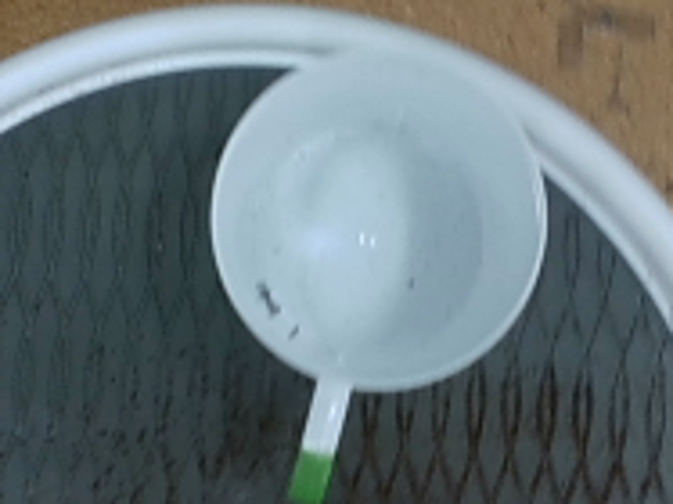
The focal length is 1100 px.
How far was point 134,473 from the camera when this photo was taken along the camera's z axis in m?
0.311

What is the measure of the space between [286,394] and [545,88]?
0.815 ft

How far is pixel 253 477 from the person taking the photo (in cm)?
31.3

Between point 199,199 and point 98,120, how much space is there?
0.038m

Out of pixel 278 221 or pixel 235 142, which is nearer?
pixel 235 142

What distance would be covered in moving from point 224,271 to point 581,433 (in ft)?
0.428

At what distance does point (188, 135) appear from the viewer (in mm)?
321

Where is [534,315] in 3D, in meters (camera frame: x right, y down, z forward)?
(0.057, 0.018, 0.319)

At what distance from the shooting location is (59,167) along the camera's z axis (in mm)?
319

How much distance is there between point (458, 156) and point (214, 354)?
9.1 centimetres

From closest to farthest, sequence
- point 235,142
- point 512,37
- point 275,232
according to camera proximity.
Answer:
point 235,142 < point 275,232 < point 512,37

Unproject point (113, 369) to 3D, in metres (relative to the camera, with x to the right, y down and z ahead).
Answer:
(-0.064, 0.033, 0.314)

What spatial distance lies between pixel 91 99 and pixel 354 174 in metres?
0.081

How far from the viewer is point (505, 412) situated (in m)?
0.316

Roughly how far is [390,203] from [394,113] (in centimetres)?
2.7

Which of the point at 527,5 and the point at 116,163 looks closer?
the point at 116,163

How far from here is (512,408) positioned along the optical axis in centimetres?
31.6

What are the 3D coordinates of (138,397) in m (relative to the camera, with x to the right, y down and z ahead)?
(-0.057, 0.042, 0.314)

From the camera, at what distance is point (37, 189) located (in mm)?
318

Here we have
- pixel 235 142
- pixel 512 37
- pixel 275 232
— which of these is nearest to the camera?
pixel 235 142

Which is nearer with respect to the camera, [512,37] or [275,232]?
[275,232]

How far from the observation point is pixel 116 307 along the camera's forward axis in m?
0.316

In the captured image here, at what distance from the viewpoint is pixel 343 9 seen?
0.508 metres
